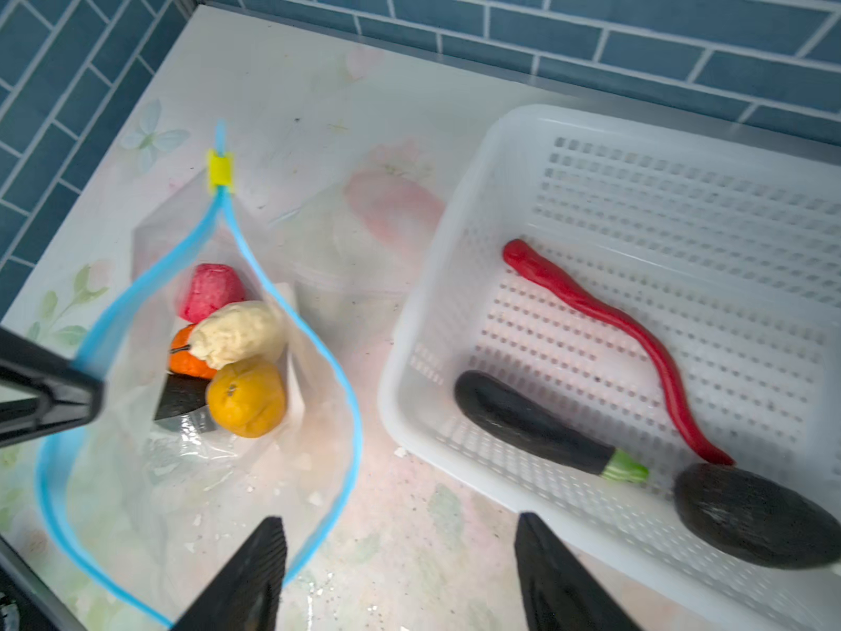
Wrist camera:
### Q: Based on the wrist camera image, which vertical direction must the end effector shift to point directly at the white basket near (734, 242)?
Up.

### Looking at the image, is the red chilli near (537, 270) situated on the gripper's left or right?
Right.

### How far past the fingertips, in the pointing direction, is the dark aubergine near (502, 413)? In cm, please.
16.9 centimeters.

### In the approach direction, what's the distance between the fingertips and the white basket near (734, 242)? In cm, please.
21.7 centimeters.

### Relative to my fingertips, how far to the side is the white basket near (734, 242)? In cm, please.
Right: 27.3 centimeters.

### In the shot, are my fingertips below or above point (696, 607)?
Above.

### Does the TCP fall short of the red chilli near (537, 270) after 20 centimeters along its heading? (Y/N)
Y.

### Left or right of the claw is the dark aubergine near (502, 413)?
Right.

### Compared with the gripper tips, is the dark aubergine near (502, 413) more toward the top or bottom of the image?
Top.

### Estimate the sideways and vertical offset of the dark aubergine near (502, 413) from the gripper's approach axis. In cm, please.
Right: 9.2 centimeters and down: 10.0 centimeters.

